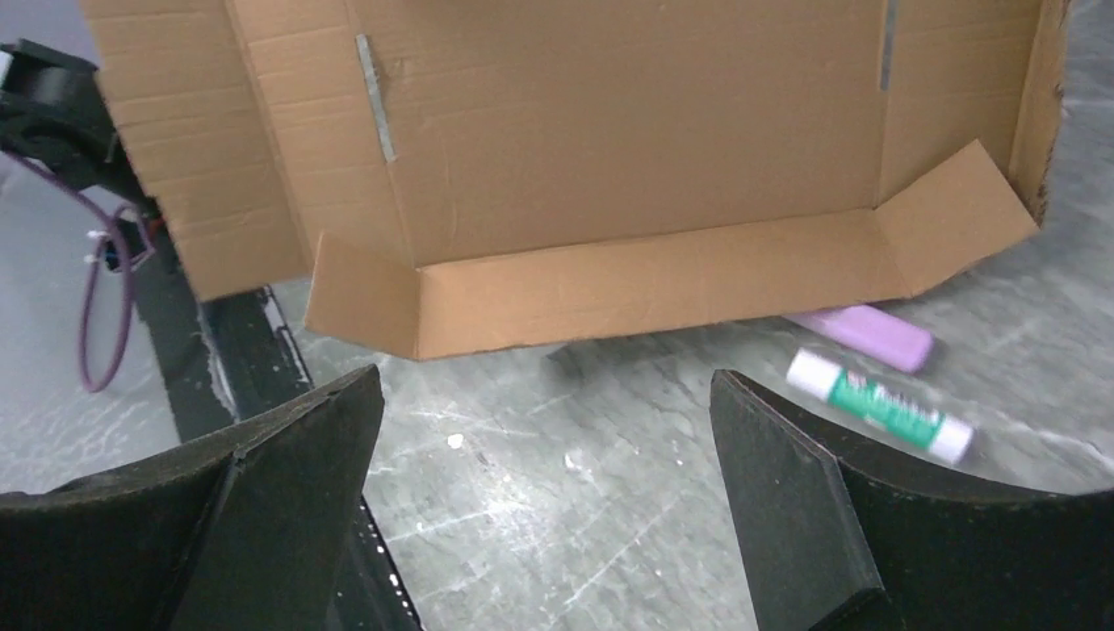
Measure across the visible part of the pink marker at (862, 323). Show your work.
Real size: about 2.2 cm
Edge pixels: (852, 347), (870, 306)
Size in the image = sqrt((870 - 852)^2 + (347 - 306)^2) = 45 px
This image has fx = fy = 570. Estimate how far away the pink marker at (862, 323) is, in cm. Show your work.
Distance = focal length * real size / size in the image = 570 * 2.2 / 45 = 27.9 cm
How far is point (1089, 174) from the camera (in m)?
0.28
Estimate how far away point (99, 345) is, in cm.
52.3
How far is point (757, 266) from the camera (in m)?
0.30
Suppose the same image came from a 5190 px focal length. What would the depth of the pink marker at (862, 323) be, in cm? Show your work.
Distance = focal length * real size / size in the image = 5190 * 2.2 / 45 = 253.7 cm
